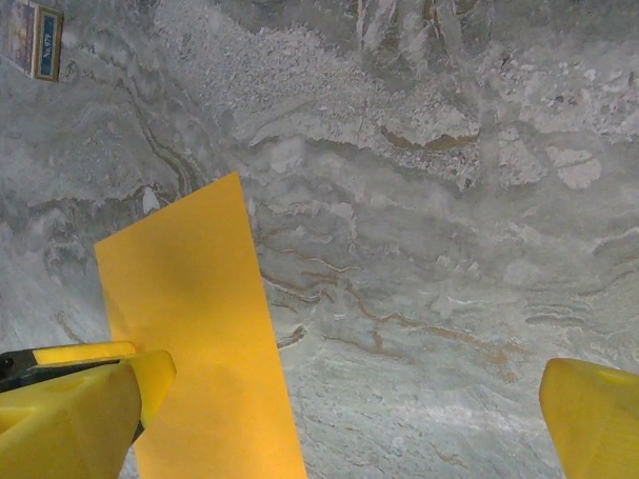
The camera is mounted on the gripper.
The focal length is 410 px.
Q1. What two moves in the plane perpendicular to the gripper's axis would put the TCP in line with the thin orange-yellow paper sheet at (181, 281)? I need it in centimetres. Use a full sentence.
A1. The sideways and vertical offset from the gripper's axis to the thin orange-yellow paper sheet at (181, 281) is 10cm to the left and 7cm down.

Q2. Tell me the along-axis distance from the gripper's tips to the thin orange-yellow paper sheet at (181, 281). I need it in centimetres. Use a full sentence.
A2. In the pointing direction, the distance still to close between the jaws and the thin orange-yellow paper sheet at (181, 281) is 16cm.

